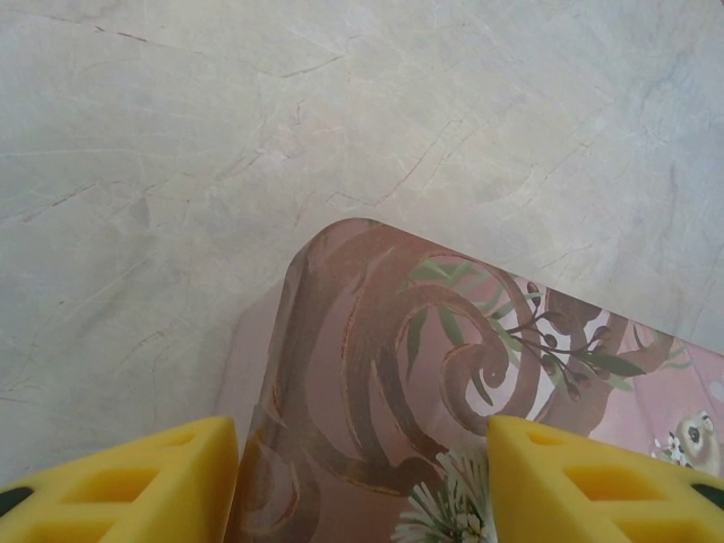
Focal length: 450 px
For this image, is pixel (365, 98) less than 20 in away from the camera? Yes.
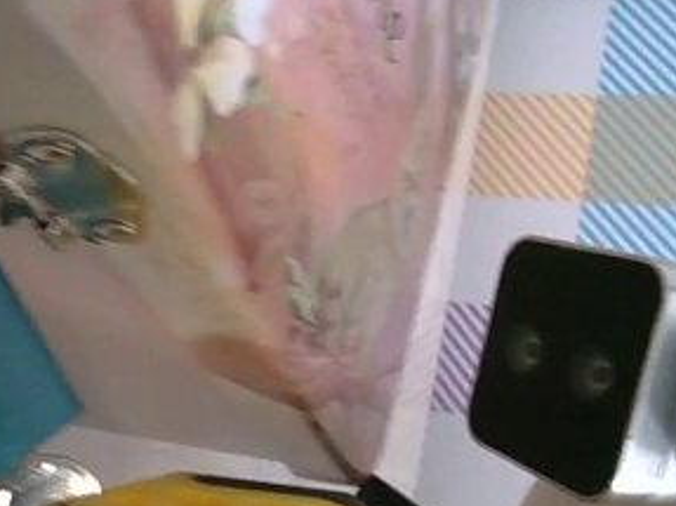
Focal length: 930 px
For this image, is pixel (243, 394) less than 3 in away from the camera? No.
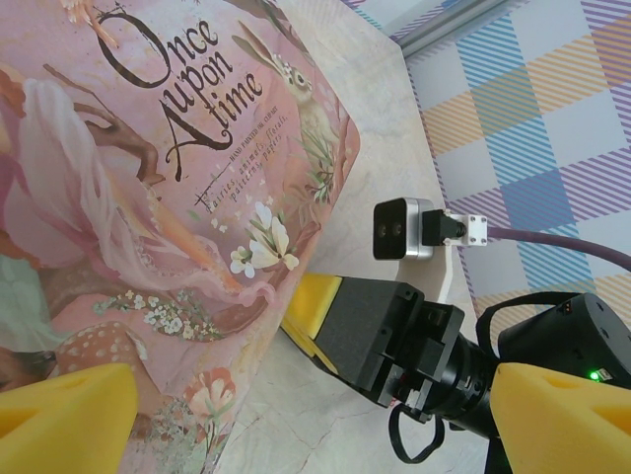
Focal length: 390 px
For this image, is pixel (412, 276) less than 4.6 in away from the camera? No.
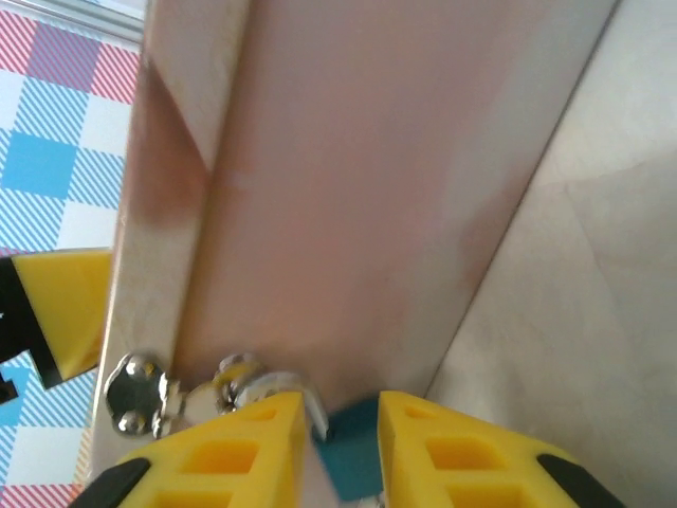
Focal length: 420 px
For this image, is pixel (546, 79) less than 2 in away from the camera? No.
